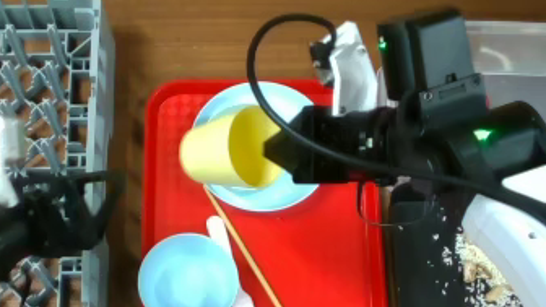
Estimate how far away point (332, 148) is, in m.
0.629
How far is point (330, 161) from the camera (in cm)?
63.2
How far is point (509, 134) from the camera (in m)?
0.496
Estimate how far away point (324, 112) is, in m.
0.622
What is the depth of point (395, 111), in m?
0.600
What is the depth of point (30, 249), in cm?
65.5
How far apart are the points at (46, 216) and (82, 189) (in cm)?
3.8
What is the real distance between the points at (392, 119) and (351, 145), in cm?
3.9
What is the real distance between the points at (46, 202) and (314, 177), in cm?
22.7
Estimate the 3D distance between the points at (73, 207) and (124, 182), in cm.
7.7
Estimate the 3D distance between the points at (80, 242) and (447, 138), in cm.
32.1
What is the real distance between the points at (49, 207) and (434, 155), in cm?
31.8
